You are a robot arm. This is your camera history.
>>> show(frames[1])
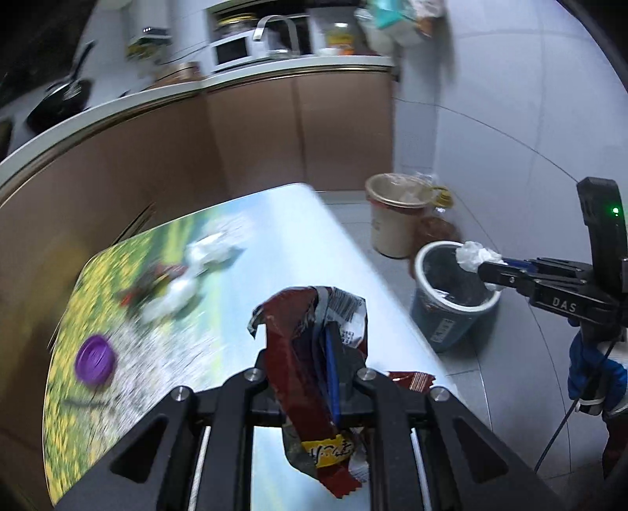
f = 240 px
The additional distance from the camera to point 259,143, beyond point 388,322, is 84.6 cm.
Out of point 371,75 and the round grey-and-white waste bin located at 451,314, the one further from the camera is point 371,75.
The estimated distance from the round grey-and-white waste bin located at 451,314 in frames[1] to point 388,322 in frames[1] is 35.6 cm.
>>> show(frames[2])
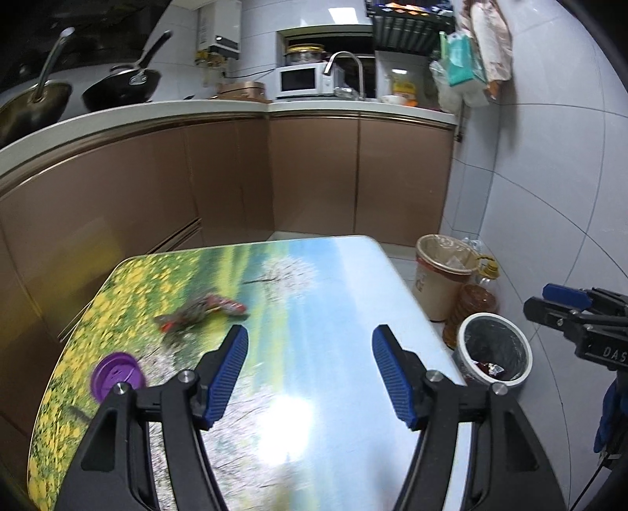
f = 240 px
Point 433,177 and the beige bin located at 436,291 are 56.2 cm apart.
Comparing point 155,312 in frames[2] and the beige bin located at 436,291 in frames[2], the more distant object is the beige bin located at 436,291 in frames[2].
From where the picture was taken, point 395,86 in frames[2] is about 115.2 cm away.
